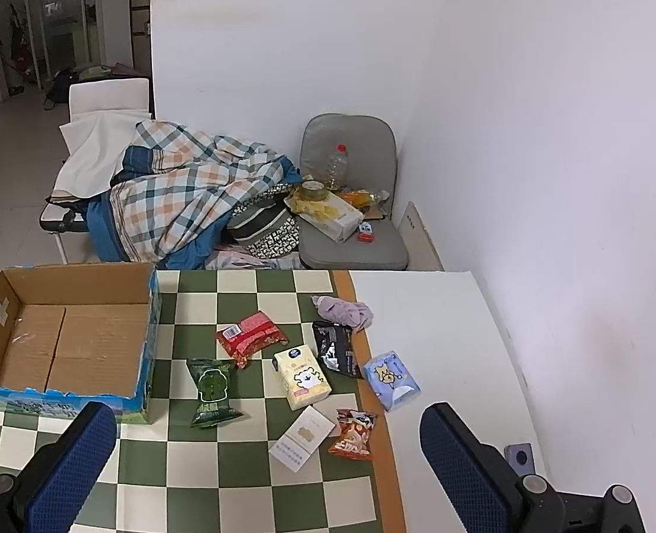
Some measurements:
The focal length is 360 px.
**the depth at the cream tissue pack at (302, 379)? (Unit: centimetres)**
55.7 cm

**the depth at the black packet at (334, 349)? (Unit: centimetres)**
63.4 cm

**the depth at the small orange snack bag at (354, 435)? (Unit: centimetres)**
50.6 cm

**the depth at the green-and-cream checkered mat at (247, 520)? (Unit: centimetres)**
41.9 cm

